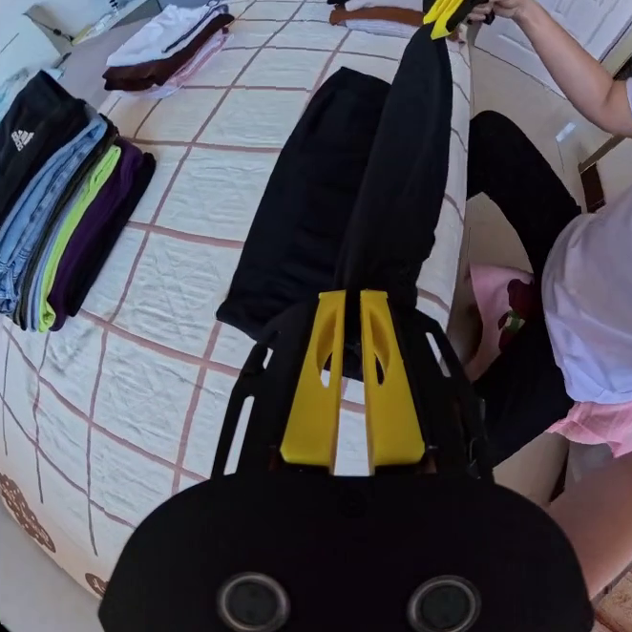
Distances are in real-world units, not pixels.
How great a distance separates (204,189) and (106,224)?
24.3 cm

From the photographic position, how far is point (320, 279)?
1.417ft

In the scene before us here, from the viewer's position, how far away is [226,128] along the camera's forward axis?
0.504 metres

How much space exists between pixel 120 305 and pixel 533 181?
102.4 centimetres

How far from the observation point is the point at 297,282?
17.23 inches

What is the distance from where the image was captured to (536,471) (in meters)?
0.962

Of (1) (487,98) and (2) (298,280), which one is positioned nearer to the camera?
(2) (298,280)

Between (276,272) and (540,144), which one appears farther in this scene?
(540,144)

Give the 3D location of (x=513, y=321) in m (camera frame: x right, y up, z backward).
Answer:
(0.583, -0.024, -0.657)

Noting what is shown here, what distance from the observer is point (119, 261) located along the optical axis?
47.6 cm

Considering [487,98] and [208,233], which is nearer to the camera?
[208,233]

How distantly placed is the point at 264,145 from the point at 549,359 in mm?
807

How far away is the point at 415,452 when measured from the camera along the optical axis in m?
0.062

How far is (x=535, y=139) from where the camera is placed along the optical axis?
119.1 centimetres

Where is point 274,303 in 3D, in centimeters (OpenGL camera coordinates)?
(-6.8, 2.1, -43.2)

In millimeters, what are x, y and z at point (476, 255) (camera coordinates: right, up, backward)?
(776, 287, -1119)

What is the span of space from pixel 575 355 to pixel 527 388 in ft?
0.433

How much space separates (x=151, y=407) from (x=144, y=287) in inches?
8.83

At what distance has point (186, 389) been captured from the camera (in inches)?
17.08

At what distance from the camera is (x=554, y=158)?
1.166 metres

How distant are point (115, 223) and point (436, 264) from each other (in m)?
0.677
